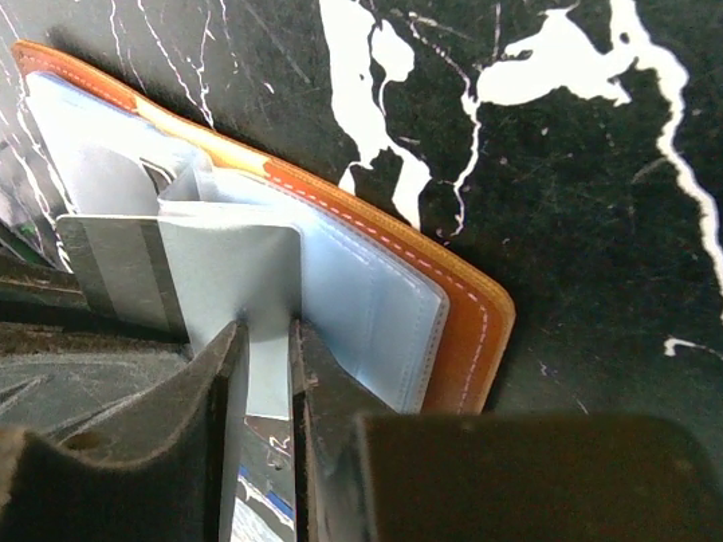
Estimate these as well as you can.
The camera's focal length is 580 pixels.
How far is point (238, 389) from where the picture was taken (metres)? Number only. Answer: 0.123
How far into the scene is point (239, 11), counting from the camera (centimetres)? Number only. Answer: 10.1
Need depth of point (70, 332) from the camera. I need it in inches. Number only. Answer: 5.5
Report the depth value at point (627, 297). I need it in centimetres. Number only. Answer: 8.7
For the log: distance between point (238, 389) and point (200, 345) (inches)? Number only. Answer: 1.2
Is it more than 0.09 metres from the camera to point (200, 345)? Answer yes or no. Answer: yes
